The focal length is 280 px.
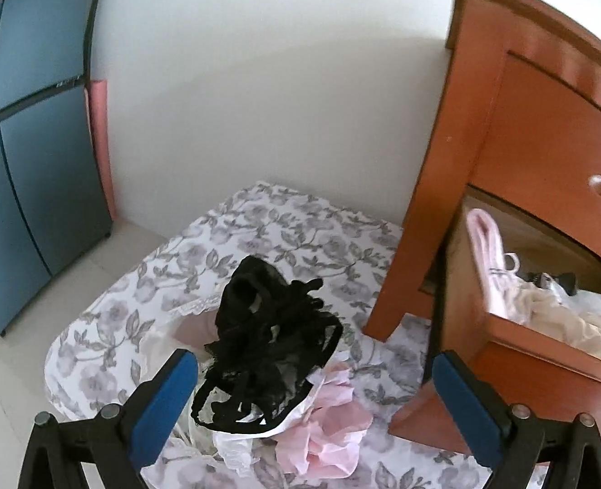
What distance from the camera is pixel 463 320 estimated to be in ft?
0.542

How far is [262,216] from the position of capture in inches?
25.38

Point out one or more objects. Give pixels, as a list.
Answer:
- dark blue-grey panelled cabinet (19,164)

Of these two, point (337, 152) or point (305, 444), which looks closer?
point (305, 444)

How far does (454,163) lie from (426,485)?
1.227 feet

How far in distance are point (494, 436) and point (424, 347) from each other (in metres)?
0.390

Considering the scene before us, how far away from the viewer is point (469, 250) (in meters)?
0.207

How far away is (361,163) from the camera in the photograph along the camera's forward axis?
2.187 ft

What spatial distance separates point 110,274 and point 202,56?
0.939 metres

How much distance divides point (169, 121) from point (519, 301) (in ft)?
3.481

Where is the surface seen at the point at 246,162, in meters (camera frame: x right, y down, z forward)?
(-0.165, -0.250, 0.814)

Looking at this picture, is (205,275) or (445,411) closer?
(445,411)

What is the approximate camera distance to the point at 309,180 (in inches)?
29.71

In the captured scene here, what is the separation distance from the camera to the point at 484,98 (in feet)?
0.620

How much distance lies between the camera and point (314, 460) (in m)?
0.230

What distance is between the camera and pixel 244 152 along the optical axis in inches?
31.36

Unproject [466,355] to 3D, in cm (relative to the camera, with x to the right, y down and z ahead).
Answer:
(8.5, 5.5, 11.6)

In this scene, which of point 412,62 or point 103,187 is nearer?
point 412,62
